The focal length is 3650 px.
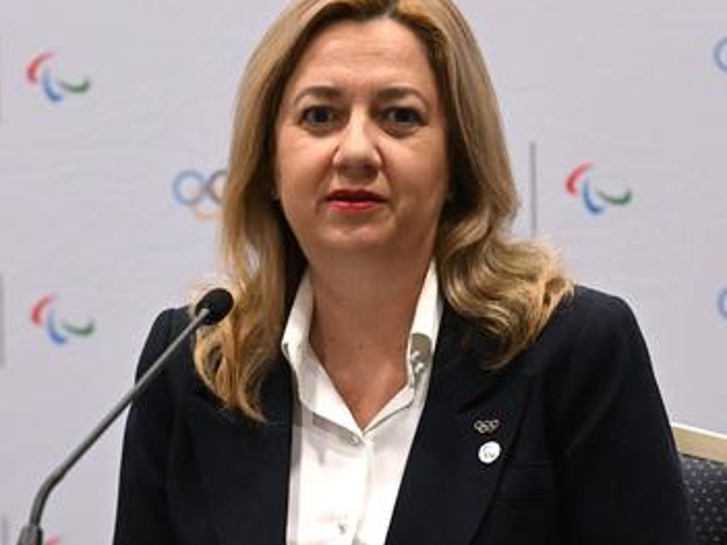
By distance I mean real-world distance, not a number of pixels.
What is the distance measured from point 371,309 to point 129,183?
3.38 m

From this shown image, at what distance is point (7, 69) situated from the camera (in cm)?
916

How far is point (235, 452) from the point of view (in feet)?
18.2

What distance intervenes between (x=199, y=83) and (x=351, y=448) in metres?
3.66

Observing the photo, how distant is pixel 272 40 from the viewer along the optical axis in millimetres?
5865

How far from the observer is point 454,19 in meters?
5.90

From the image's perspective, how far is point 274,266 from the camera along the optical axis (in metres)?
5.96

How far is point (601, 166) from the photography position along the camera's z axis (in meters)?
8.82

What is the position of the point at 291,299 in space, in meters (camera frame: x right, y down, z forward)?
(-0.12, 0.04, 5.92)

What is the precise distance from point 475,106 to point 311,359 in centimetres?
49

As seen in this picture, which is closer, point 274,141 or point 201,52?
point 274,141

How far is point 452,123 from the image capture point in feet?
19.2

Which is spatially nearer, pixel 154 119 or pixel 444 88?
pixel 444 88

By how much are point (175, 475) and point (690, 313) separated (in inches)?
131

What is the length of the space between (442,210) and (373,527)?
798 mm

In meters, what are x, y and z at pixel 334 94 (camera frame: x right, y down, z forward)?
(-0.05, -0.28, 5.74)

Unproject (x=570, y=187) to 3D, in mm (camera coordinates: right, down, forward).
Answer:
(501, -206, 8841)

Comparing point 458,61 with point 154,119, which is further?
point 154,119

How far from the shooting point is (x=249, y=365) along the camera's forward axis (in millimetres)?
5682

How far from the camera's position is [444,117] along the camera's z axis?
585cm

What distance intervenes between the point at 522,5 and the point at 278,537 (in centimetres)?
375
